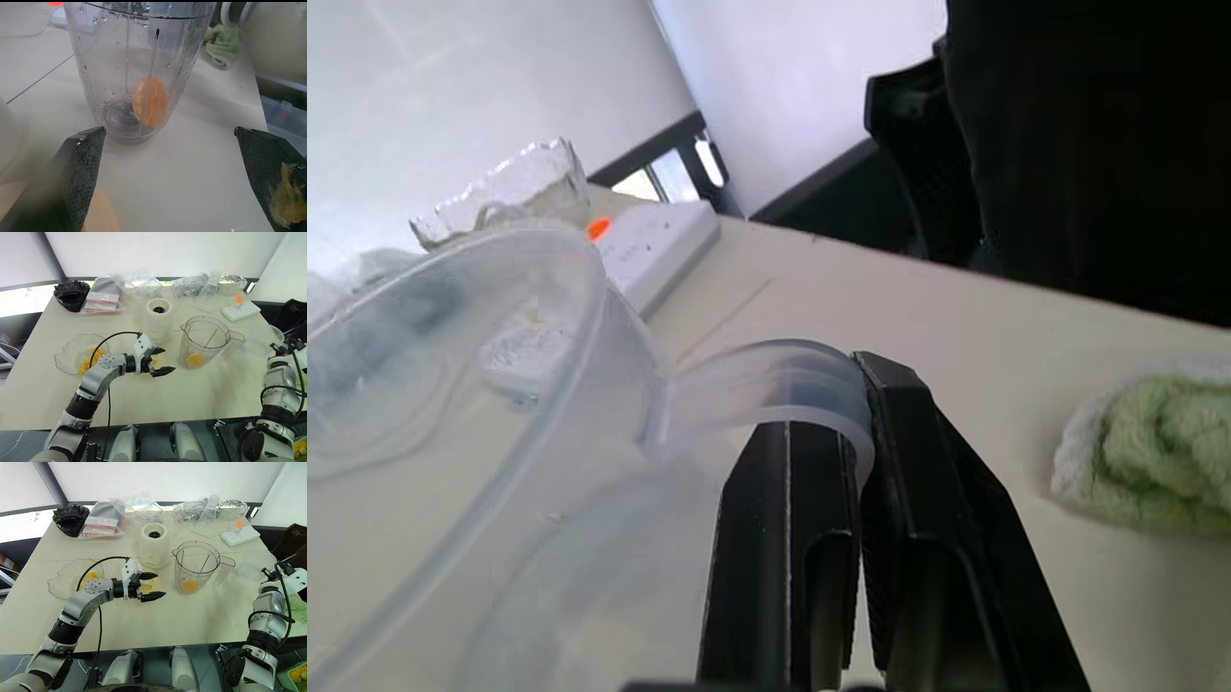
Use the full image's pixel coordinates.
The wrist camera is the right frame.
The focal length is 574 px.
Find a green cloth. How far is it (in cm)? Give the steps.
Pixel: (1159, 449)
Opposite edges: (1140, 379), (1140, 529)
Span in the image = 529 - 379 = 150 px
True span: about 4.2 cm
Distance = focal length * true span / span in the image = 574 * 4.2 / 150 = 16.1 cm
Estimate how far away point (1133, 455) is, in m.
0.159
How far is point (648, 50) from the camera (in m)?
0.863
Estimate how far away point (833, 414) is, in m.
0.071
